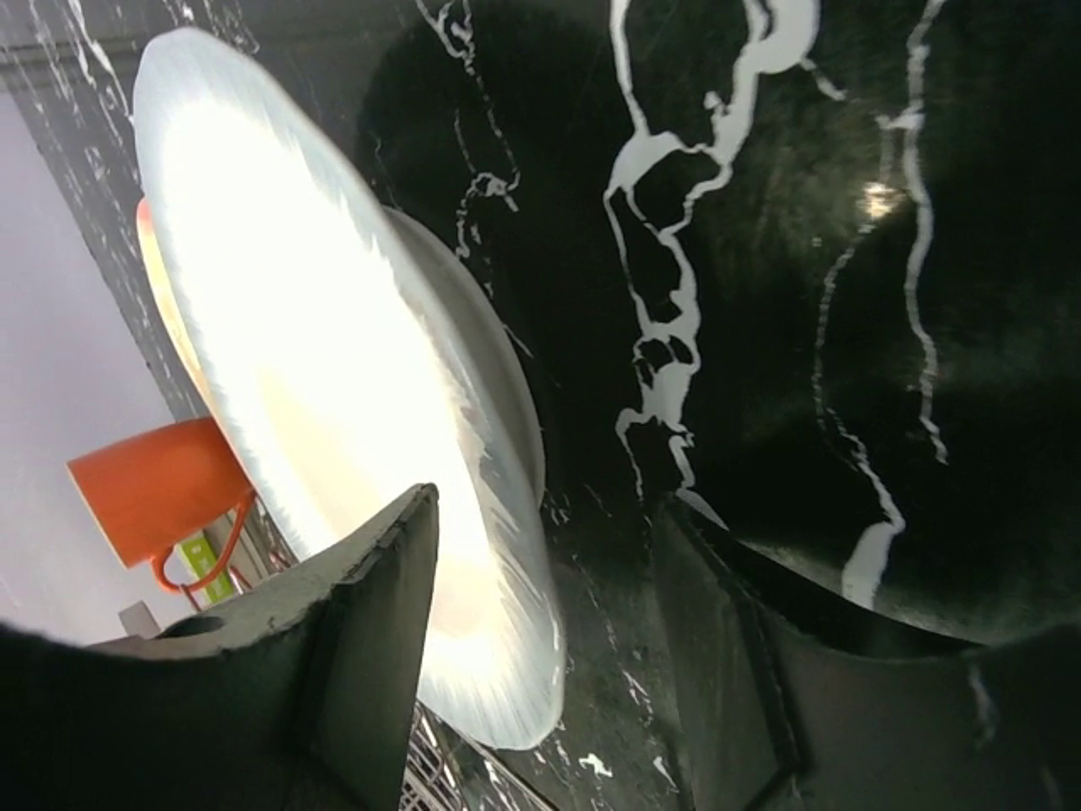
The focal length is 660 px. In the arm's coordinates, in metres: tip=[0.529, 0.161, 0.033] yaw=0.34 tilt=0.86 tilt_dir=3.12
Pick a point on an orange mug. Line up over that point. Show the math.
Orange mug: at (152, 489)
Where the gripper would land: (603, 458)
Error right in the picture ≈ -0.333 m
Error up in the picture ≈ -0.180 m
Picture right, in the arm's axes = (cos(yaw), sin(yaw)) = (cos(0.34), sin(0.34)) = (0.943, 0.333)
Picture up, in the arm's axes = (-sin(yaw), cos(yaw)) = (-0.333, 0.943)
Move = error right × picture right + error up × picture up = -0.333 × (0.943, 0.333) + (-0.180) × (-0.333, 0.943) = (-0.254, -0.281) m
Target = tip + move = (0.529, 0.161) + (-0.254, -0.281) = (0.275, -0.120) m
Distance to move = √((-0.254)² + (-0.281)²) = 0.379 m
Lined up before the move (within 0.02 m)? 0.379 ≥ 0.02, so no
